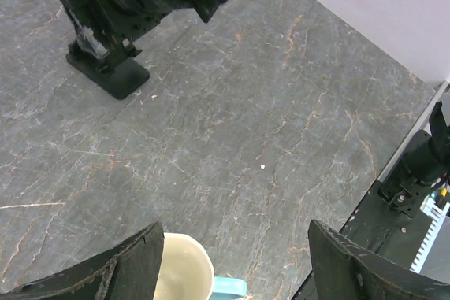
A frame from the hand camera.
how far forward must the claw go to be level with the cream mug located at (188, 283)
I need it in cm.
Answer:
~5.1 cm
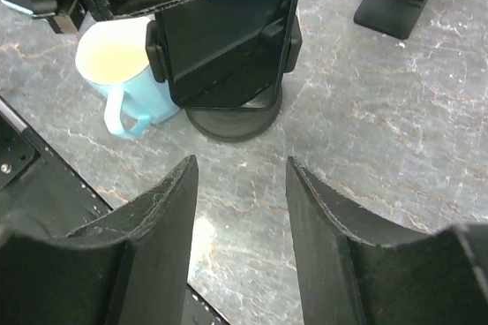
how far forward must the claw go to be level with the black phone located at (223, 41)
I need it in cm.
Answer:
~8.1 cm
